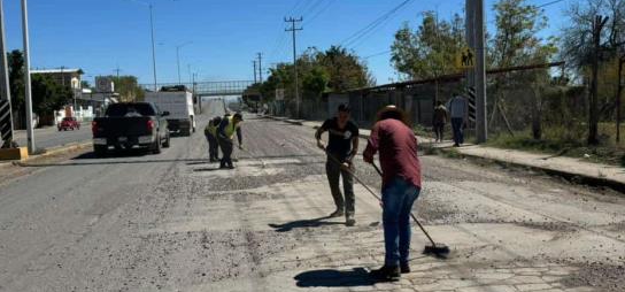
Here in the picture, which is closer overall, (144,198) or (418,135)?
(144,198)

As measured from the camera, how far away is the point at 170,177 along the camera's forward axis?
14340mm

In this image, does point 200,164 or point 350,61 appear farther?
point 350,61

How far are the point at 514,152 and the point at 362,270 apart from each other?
12.9 meters

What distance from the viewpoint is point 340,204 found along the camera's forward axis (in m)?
8.83

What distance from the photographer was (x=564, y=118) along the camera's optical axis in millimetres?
19536

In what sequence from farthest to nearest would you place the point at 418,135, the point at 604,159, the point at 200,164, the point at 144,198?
the point at 418,135 → the point at 200,164 → the point at 604,159 → the point at 144,198

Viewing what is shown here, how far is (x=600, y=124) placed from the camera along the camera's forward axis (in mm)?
19649

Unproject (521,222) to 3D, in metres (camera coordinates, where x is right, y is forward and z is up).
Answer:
(2.59, 8.20, -0.95)

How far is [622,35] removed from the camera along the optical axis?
148 ft

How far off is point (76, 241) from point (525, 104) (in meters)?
17.9

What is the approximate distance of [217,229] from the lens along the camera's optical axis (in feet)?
26.8

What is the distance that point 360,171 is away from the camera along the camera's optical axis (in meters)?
14.4

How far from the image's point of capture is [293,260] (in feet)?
21.1

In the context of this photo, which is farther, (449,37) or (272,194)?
(449,37)

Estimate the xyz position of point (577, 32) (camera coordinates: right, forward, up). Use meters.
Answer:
(17.99, 44.69, 7.69)

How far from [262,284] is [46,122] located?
7981 cm

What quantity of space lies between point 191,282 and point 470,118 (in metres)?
18.6

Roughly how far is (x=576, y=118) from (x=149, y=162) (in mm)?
12316

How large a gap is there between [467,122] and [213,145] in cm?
994

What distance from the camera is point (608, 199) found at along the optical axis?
33.7 ft

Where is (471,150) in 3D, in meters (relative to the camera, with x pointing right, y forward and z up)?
(4.65, 19.26, -0.12)

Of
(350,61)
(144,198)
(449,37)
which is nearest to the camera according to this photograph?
(144,198)
